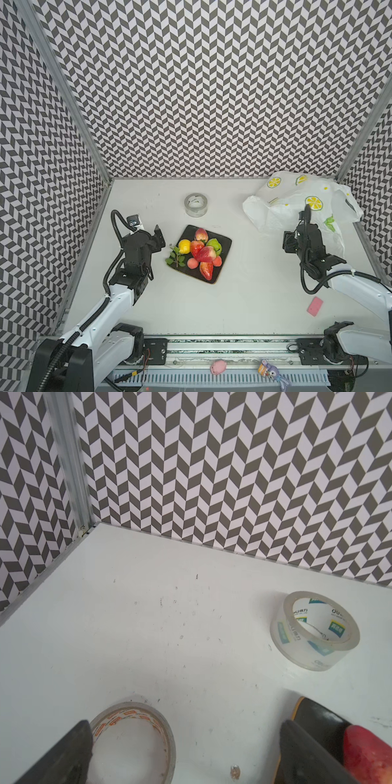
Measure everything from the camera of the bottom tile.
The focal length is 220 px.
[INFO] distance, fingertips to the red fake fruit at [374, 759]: 23 cm
